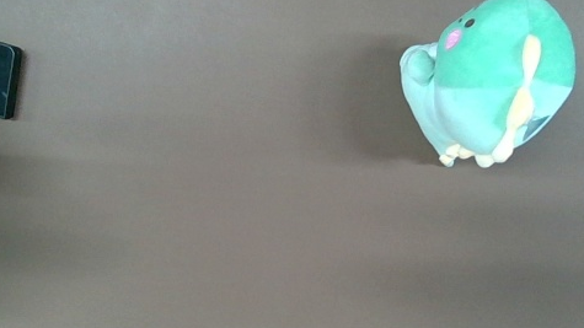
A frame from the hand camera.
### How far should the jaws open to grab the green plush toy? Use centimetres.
Around 11 centimetres

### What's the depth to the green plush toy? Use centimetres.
Around 35 centimetres

